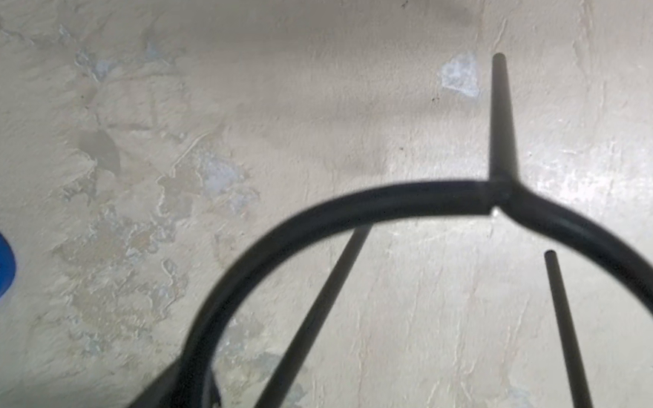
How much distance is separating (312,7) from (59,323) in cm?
18.4

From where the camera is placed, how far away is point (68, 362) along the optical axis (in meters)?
0.287

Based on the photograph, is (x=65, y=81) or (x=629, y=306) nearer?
(x=629, y=306)

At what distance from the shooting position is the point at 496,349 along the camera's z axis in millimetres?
230

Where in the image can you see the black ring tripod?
(458, 203)

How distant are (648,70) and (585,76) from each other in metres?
0.025

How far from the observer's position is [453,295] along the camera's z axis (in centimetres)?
22.5

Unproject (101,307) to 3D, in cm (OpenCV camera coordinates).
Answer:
(-9.7, 4.0, 27.0)

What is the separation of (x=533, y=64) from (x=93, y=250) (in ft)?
0.676

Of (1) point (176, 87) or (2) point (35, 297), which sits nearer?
(1) point (176, 87)

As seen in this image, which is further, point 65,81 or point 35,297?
point 35,297

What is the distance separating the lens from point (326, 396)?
0.260 metres

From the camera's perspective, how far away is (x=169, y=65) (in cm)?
21.6

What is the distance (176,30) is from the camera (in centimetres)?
21.0

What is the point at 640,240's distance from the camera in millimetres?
193

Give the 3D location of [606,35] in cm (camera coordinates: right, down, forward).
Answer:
(10.6, -5.9, 16.6)

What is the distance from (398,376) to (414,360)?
1.1cm

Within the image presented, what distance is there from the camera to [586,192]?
0.628 ft
